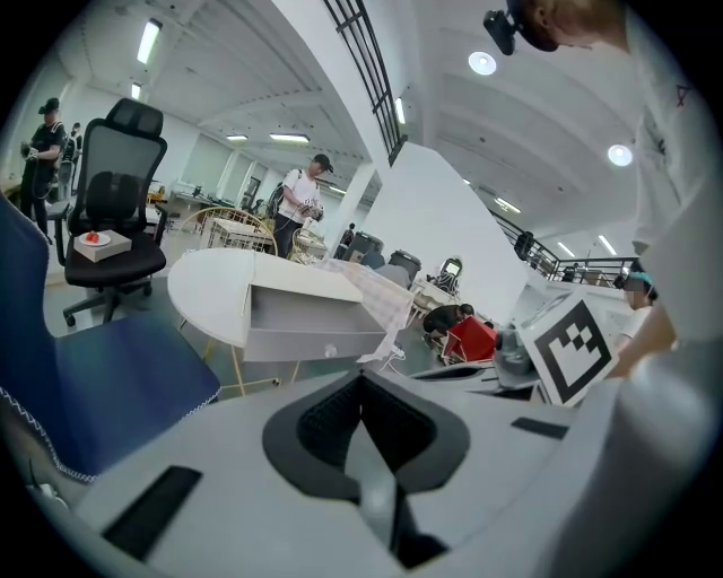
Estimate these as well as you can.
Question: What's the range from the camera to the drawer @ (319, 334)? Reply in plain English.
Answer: That's 0.23 m.

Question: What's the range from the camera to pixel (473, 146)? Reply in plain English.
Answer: That's 4.23 m.

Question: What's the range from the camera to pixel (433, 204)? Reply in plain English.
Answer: That's 3.39 m.

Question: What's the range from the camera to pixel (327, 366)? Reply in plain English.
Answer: That's 1.16 m.

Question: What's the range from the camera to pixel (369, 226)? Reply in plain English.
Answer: That's 3.82 m.

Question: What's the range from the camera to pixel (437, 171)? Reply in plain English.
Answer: That's 3.25 m.

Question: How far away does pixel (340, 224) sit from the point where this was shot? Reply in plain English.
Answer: 3.13 m from the camera.

